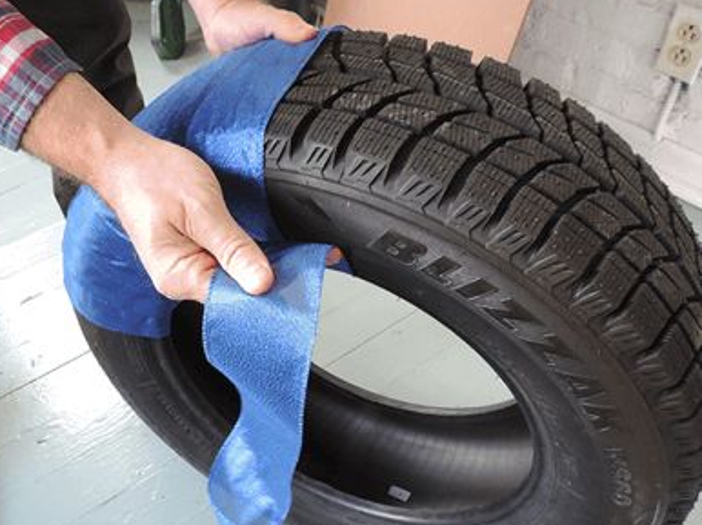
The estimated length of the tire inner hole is 0.4 m.
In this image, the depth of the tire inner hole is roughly 1.3 m.
